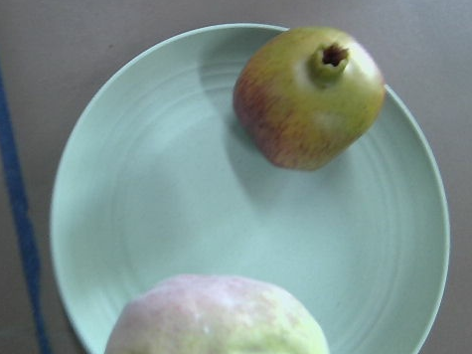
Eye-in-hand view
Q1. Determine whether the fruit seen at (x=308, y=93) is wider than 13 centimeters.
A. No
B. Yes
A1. A

